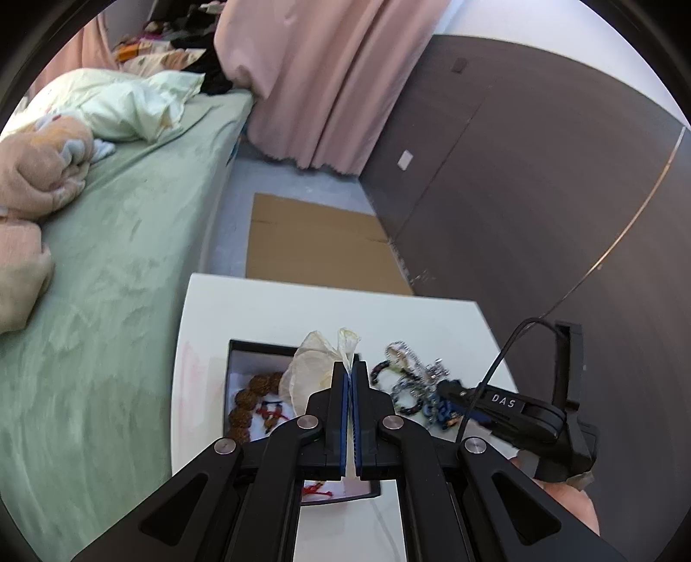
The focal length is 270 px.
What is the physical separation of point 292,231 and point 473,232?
711mm

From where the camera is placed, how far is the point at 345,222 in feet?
4.11

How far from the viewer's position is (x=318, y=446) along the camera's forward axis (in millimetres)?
72

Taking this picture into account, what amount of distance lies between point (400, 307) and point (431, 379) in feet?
0.35

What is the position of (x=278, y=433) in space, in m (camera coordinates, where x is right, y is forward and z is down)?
(-0.021, 0.071, 0.040)

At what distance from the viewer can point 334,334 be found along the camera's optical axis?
284 mm

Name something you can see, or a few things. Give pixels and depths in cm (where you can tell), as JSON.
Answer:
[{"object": "dark panel wall", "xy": [540, 195], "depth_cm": 57.3}, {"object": "black box", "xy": [242, 346], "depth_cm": 17.7}, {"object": "brown bead bracelet", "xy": [255, 389]}, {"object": "green bed", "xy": [121, 281], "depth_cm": 20.9}, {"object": "cream sheer pouch", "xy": [311, 368]}]

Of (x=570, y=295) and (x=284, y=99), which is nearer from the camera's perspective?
(x=570, y=295)

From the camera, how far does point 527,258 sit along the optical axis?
629 millimetres

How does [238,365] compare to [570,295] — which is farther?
[570,295]

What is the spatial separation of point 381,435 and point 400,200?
4.217 feet

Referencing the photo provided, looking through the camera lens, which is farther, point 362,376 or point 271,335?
point 271,335

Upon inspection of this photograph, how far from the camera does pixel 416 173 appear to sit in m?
1.11

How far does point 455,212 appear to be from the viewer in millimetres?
894

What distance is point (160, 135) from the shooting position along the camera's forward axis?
0.39m

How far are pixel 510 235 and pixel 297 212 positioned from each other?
897mm

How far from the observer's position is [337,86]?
3.388 ft

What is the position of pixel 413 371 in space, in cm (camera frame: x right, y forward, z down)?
(7.5, 29.0, 8.0)
